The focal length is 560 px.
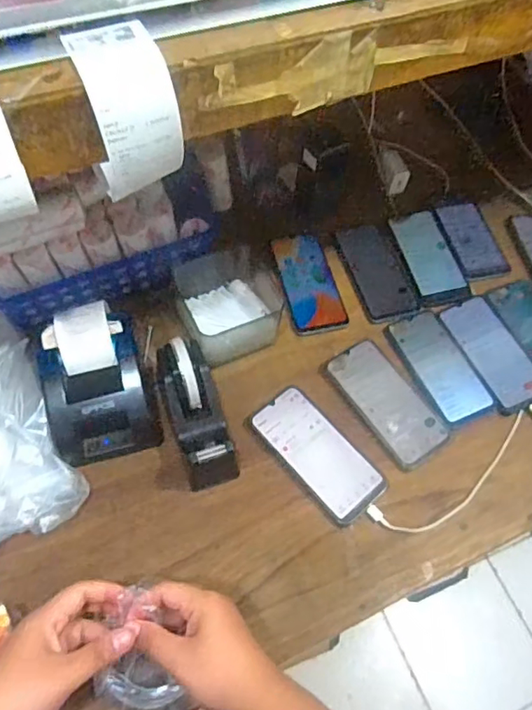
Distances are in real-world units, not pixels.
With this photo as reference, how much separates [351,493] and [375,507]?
31 mm

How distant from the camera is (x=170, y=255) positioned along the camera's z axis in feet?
2.35

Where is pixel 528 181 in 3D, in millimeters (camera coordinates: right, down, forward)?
(438, -291, 928)

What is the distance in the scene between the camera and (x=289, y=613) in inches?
22.67

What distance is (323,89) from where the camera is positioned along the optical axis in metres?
0.45

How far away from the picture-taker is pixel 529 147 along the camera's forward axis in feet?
3.03

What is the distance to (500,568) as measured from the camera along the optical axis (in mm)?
1347

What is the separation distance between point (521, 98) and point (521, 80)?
0.03 metres

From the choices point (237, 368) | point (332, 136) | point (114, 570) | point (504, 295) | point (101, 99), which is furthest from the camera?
point (332, 136)

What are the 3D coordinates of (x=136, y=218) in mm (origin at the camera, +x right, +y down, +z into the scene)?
(-158, -167, 681)

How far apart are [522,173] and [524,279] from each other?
0.23 metres

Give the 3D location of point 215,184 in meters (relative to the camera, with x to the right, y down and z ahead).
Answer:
(-0.071, -0.240, 0.783)

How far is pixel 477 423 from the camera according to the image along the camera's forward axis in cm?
68.6

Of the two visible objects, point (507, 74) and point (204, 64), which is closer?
point (204, 64)

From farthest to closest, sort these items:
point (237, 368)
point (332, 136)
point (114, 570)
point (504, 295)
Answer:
1. point (332, 136)
2. point (504, 295)
3. point (237, 368)
4. point (114, 570)

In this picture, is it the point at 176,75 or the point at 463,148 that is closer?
the point at 176,75

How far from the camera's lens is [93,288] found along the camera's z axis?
70.3cm

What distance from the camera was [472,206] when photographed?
2.856 ft

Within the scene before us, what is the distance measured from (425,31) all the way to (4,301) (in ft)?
1.76

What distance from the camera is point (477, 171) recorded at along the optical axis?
89.5 cm

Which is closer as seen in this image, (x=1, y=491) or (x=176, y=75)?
(x=176, y=75)

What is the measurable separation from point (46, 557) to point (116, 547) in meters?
0.07

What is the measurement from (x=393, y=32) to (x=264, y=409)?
0.41 m
